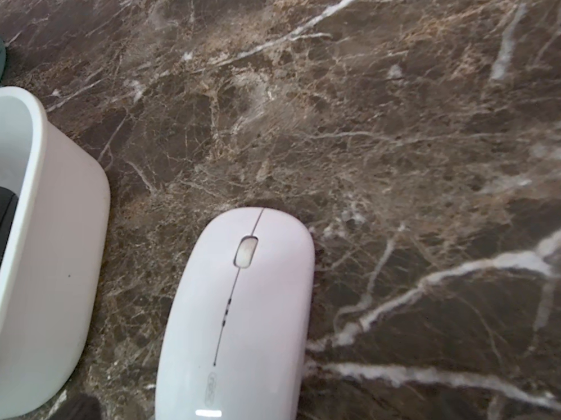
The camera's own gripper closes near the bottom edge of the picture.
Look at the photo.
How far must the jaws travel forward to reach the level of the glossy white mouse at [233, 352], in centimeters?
approx. 4 cm
